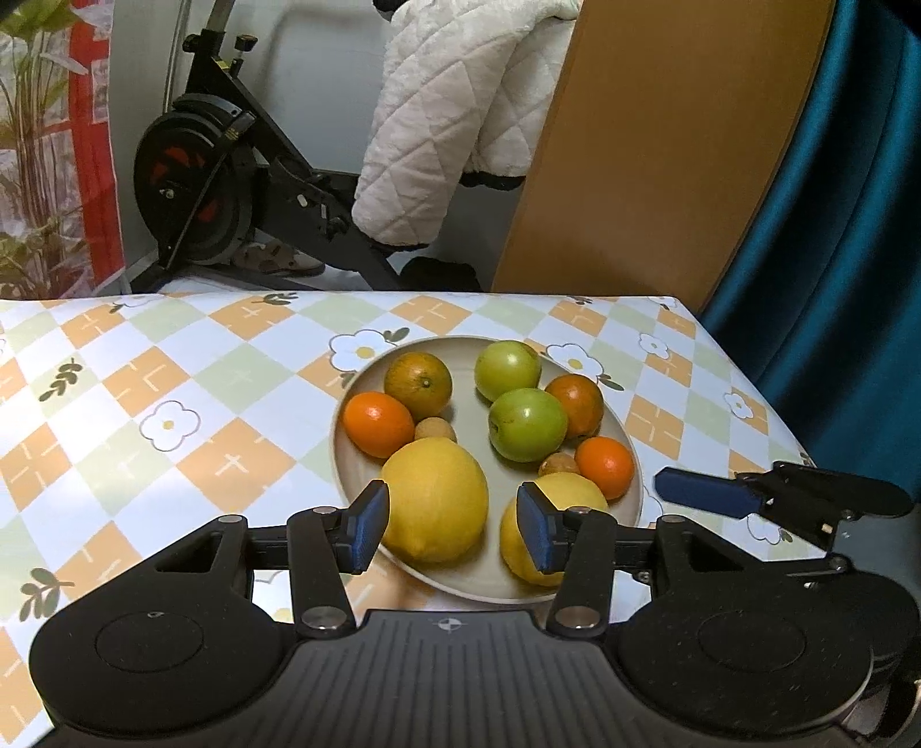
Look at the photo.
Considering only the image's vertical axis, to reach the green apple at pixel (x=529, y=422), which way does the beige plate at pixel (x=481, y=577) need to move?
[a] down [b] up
b
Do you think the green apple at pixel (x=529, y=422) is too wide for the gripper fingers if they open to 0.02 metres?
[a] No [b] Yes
b
